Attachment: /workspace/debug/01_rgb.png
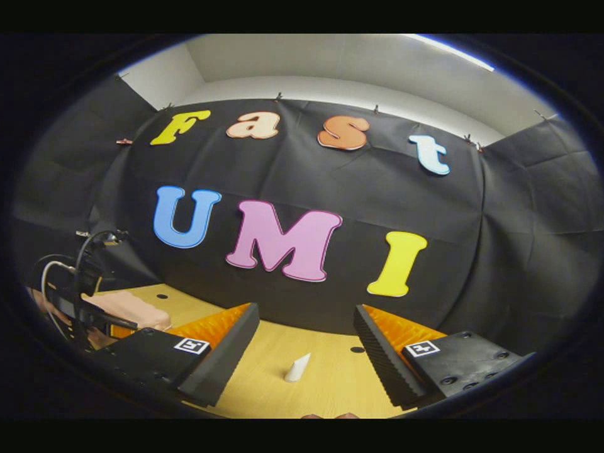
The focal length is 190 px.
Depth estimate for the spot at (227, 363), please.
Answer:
6.6cm
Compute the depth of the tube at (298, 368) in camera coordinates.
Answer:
33.1cm
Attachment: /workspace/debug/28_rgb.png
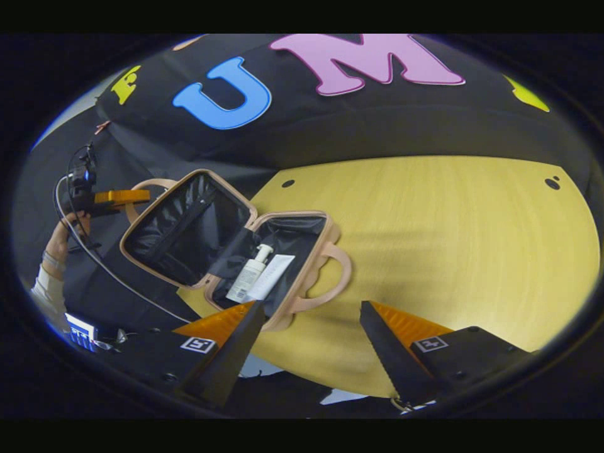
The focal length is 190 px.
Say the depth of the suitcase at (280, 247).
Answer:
46.5cm
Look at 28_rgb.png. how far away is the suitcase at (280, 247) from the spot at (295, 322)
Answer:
21.1cm
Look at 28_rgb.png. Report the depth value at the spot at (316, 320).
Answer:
30.6cm
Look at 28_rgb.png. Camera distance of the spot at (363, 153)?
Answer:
56.9cm
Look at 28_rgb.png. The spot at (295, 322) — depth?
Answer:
31.9cm
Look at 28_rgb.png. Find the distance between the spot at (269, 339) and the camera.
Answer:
31.3cm
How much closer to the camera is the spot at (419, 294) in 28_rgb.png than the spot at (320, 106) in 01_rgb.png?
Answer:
48.4cm
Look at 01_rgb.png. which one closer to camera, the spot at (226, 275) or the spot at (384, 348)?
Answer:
the spot at (384, 348)
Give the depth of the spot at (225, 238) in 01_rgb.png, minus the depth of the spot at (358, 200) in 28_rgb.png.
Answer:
24.2cm
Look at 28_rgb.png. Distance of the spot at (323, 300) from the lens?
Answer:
30.9cm
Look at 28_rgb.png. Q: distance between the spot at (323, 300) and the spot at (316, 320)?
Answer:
5.0cm
